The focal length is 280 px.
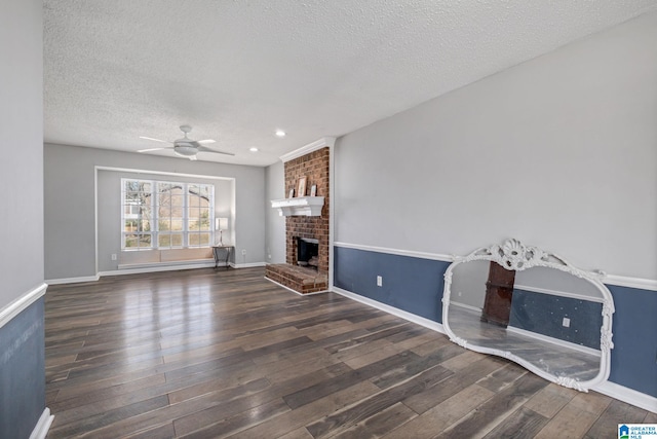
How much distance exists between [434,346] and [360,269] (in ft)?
5.42

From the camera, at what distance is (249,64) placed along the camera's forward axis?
2.43 meters

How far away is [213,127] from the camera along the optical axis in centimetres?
414

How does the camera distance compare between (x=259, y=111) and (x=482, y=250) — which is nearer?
(x=482, y=250)

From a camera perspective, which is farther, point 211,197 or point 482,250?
point 211,197

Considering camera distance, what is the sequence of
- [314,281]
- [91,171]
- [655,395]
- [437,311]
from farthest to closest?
[91,171] > [314,281] > [437,311] > [655,395]

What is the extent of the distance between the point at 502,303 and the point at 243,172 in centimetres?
619

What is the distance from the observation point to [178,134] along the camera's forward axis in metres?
4.44

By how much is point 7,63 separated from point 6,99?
158 millimetres

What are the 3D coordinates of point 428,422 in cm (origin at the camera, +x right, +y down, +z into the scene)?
(61, 123, 171)

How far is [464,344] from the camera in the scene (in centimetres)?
270

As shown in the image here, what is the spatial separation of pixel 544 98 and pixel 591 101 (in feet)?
1.04

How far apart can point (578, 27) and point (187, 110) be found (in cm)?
381

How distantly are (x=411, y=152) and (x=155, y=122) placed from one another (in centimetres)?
347

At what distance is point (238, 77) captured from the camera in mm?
2664

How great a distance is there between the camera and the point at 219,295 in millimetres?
4426

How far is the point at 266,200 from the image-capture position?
735 cm

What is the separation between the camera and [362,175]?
4160mm

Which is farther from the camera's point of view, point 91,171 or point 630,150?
point 91,171

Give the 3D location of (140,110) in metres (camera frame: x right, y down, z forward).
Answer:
(-2.32, -1.34, 3.46)

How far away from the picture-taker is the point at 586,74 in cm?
212

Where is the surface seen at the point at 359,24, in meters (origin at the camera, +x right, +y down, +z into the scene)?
(0.21, -1.34, 1.93)

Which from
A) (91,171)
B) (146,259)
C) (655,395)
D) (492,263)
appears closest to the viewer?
(655,395)
